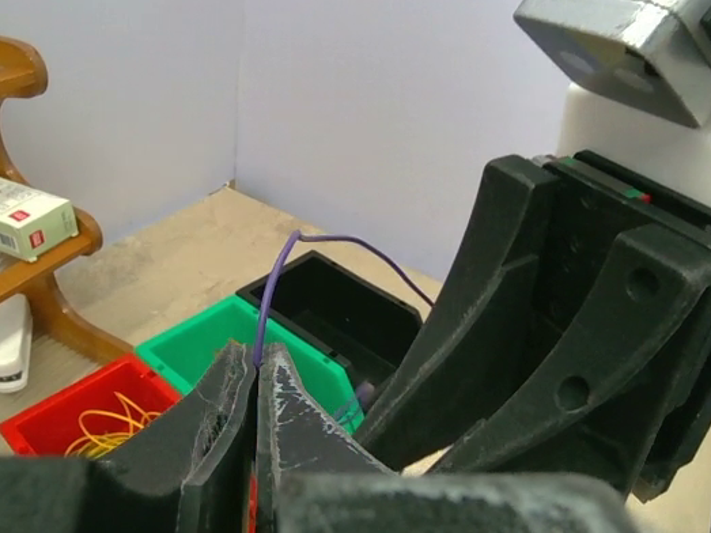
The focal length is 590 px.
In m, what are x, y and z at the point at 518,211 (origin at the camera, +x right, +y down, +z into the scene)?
(0.046, -0.016, 0.172)

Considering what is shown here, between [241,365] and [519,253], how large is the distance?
9.4cm

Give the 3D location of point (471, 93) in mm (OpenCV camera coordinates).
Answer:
(132, -201, 694)

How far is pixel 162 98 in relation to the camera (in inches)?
28.82

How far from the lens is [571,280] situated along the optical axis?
178 millimetres

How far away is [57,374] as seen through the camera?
0.539m

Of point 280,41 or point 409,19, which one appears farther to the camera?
point 280,41

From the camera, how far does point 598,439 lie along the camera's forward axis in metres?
0.173

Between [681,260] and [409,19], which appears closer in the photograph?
[681,260]

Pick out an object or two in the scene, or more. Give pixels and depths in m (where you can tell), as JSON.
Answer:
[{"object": "purple cable", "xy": [267, 301]}, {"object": "black bin", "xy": [356, 322], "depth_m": 0.644}, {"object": "green bin", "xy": [214, 335]}]

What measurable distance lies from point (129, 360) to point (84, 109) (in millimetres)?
324

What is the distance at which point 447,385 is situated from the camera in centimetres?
18.9

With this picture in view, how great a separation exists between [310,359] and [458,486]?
0.492 meters

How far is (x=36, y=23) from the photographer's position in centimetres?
54.0

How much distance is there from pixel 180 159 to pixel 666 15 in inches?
29.80

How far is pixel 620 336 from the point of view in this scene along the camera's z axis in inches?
5.79

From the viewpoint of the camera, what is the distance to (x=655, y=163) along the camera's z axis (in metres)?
0.162

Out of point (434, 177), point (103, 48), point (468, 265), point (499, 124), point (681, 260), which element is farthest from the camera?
point (434, 177)
